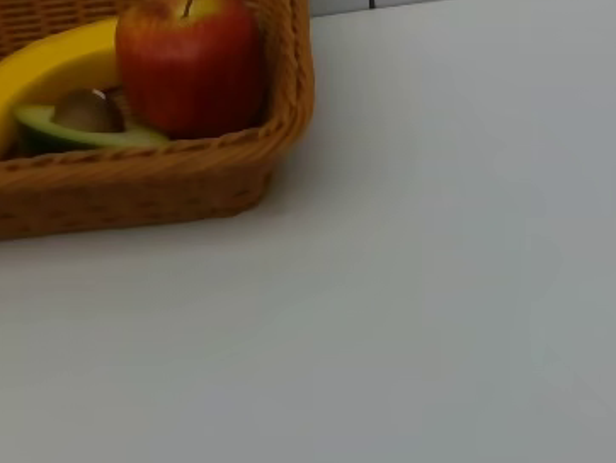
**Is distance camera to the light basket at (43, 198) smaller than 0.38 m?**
No

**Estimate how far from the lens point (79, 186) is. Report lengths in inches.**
19.3

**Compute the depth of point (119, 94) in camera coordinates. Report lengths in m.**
0.602

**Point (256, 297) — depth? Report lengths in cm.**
50.6

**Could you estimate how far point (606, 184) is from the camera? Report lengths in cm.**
53.7

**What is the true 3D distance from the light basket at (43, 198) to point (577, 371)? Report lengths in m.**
0.269

